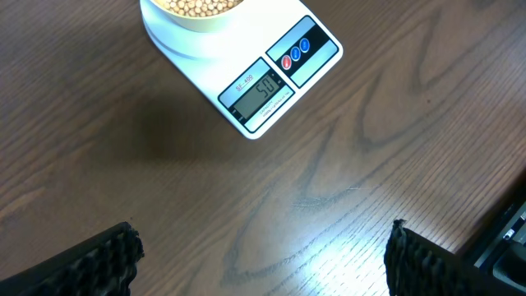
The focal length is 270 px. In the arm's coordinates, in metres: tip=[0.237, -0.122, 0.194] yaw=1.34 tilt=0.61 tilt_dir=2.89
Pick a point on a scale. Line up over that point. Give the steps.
Scale: pixel (252, 64)
Going straight down, the gripper lands at: (261, 206)
Offset right in the image ≈ -0.010 m
Offset up in the image ≈ 0.153 m
Image right, in the arm's axes = (cos(yaw), sin(yaw)) = (cos(1.34), sin(1.34)) = (0.229, 0.973)
Image up, in the arm's axes = (-sin(yaw), cos(yaw)) = (-0.973, 0.229)
Move = offset right * image right + offset up * image up = -0.010 * (0.229, 0.973) + 0.153 * (-0.973, 0.229) = (-0.151, 0.025) m
New position = tip + move = (0.237, -0.122) + (-0.151, 0.025) = (0.086, -0.097) m
Length of the move = sqrt((-0.151)^2 + 0.025^2) = 0.153 m
Already lined up (within 0.02 m)? 0.153 >= 0.02, so no
